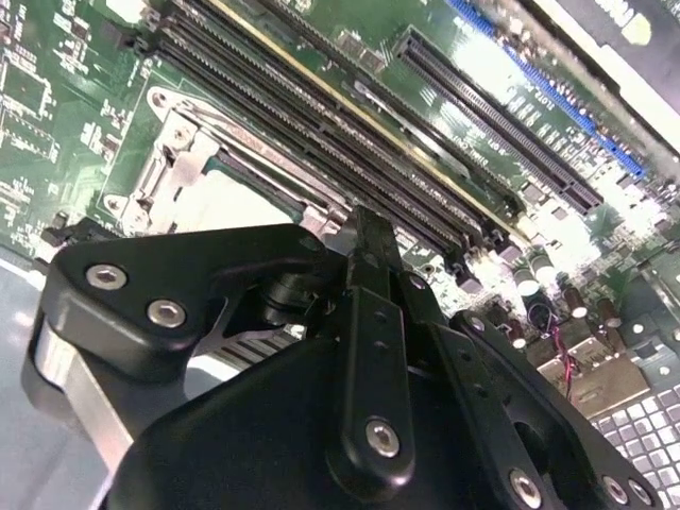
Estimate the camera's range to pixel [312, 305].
It's roughly 112 millimeters from the lens.

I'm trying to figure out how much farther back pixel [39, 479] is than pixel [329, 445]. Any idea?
Roughly 100 millimeters.

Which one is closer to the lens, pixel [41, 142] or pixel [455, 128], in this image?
Pixel [455, 128] sits closer.

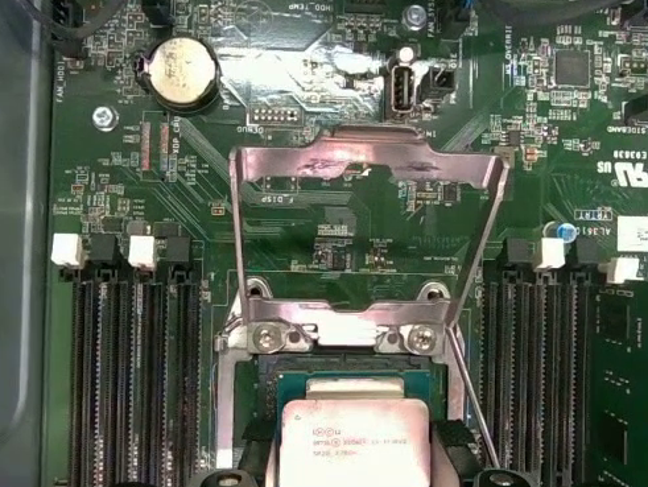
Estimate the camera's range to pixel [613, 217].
It's roughly 167 millimeters from the lens.

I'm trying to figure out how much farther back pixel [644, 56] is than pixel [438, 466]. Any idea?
Roughly 34 millimeters.

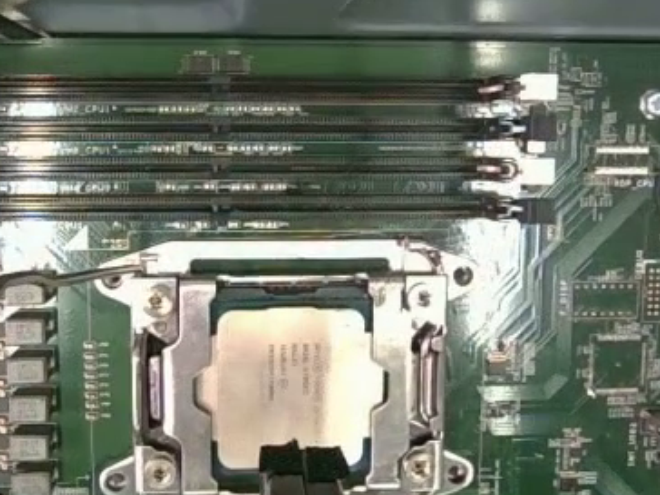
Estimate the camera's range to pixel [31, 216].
It's roughly 182 millimeters from the lens.

